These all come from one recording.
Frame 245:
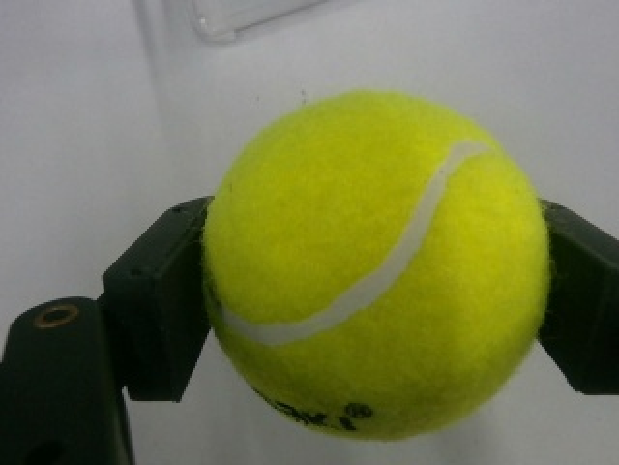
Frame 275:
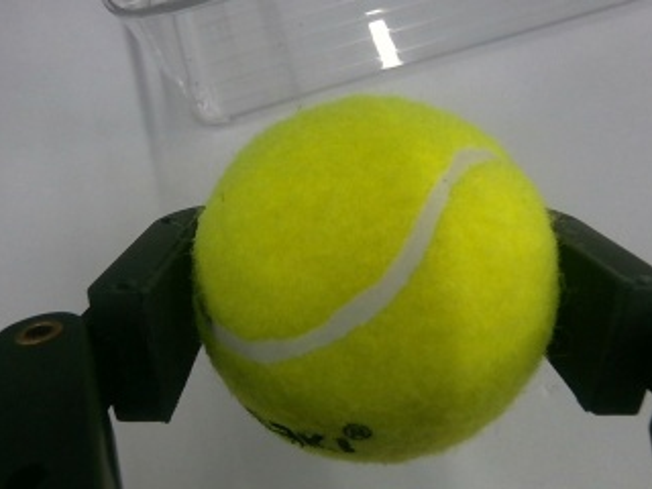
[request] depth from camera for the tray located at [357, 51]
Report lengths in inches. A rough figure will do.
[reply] 8
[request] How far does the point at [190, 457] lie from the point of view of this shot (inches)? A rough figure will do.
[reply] 7
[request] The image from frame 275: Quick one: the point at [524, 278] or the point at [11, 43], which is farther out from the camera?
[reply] point at [11, 43]
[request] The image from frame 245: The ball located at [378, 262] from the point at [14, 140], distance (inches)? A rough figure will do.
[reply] 7
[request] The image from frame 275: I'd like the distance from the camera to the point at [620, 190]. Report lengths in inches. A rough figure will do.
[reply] 7
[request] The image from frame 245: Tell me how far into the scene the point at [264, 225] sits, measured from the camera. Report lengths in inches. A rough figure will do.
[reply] 3
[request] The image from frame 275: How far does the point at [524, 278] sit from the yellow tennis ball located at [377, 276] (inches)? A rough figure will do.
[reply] 1
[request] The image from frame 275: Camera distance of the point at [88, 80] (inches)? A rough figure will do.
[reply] 8
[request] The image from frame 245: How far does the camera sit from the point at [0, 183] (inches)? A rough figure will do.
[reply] 7
